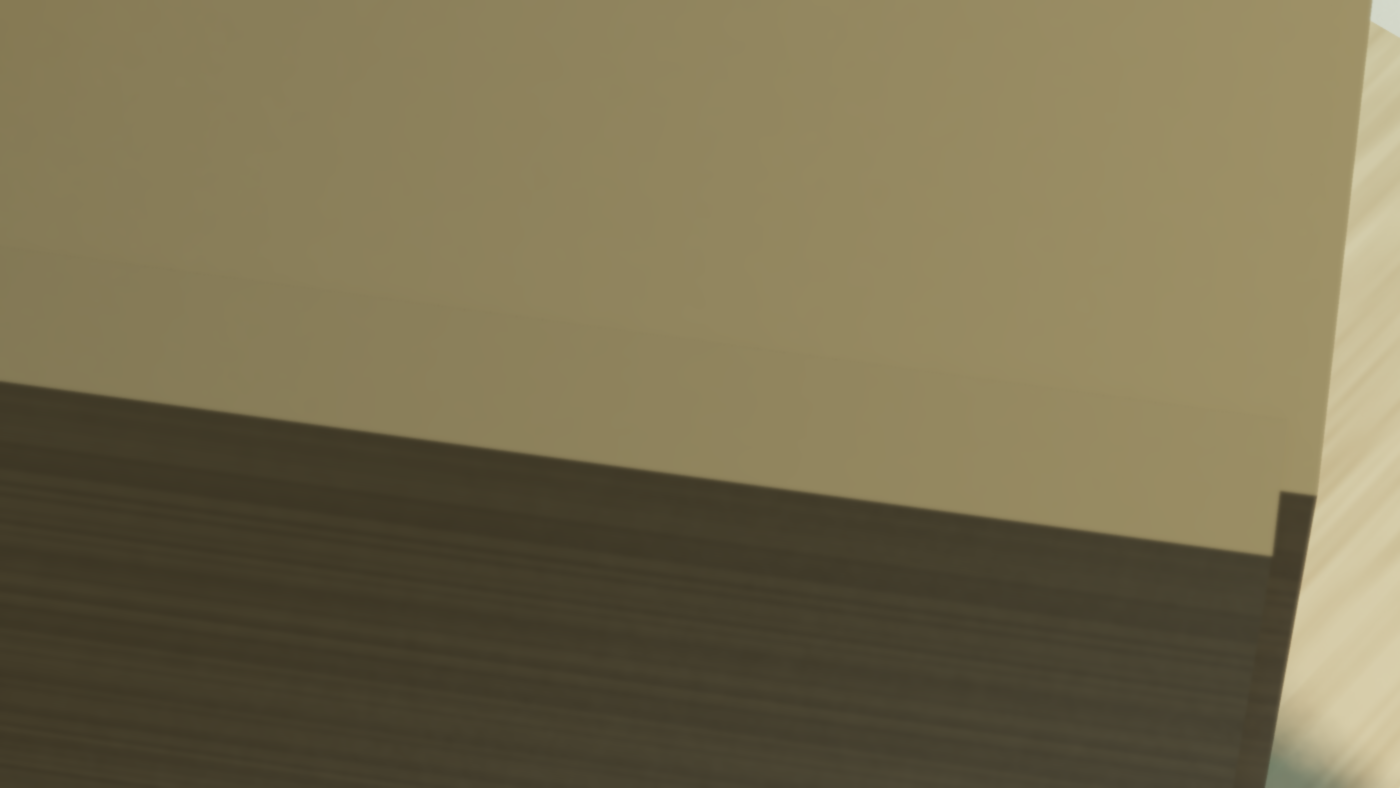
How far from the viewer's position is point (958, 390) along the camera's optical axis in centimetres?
43.1

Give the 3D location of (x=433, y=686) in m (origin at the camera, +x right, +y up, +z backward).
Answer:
(-0.027, -0.029, -0.461)

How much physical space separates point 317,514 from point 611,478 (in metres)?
0.032

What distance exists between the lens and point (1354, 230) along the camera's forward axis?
3.781 ft

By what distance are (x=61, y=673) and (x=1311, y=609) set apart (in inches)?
25.46

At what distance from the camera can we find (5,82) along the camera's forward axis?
0.455 meters

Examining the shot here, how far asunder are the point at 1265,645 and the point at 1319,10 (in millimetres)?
66

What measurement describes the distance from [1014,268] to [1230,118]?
29 millimetres

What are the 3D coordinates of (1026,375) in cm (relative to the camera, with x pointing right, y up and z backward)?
(3.1, 0.2, -43.3)

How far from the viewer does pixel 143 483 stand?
0.441 m

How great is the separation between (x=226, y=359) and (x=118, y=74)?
39 millimetres

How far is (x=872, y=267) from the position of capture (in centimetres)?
44.1

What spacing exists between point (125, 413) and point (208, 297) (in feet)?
0.047

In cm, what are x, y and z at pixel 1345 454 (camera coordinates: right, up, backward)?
(15.7, -1.5, -111.0)

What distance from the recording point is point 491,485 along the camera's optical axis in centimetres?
43.2

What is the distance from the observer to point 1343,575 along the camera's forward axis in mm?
1088

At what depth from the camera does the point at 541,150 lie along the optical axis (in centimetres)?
45.0

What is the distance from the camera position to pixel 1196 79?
0.455 meters
